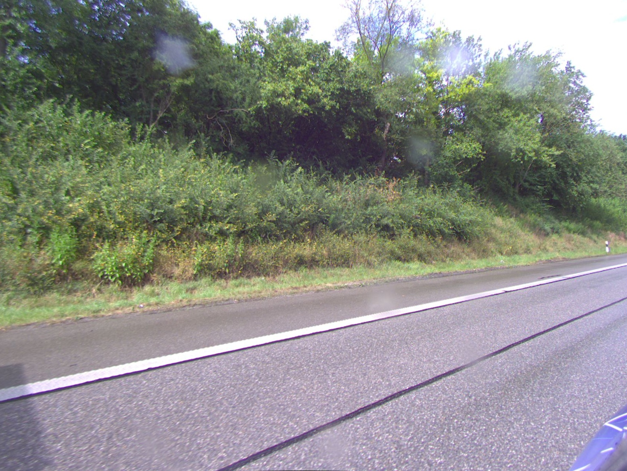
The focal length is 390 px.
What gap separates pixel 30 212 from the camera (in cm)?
924

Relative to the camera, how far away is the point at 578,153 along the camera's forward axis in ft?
123

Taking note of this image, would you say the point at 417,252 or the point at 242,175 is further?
the point at 417,252

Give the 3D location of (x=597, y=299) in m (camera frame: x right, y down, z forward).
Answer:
(6.41, 1.39, 8.96)

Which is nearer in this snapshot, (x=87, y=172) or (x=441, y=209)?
(x=87, y=172)

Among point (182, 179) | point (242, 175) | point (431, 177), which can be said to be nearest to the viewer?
point (182, 179)

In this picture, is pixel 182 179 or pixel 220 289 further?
pixel 182 179

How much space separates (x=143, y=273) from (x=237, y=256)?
2.91m

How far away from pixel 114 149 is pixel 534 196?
132 ft

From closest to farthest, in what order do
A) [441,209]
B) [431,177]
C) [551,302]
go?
[551,302], [441,209], [431,177]

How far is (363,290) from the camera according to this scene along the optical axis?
10.2m

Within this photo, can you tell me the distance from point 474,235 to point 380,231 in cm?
933

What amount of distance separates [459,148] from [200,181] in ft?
70.1

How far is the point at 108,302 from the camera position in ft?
27.9

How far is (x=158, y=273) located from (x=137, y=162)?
5056mm

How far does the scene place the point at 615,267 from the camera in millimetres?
17038

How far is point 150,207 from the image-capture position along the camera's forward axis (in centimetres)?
1120

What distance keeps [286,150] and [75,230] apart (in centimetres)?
1189

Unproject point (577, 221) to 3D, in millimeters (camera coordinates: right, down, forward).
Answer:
(26813, -1382, 40119)

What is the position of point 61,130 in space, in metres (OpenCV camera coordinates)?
(-8.46, -3.40, 12.84)

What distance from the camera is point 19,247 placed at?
916 cm

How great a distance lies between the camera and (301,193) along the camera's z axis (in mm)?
15040

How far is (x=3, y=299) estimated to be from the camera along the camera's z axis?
8.07m
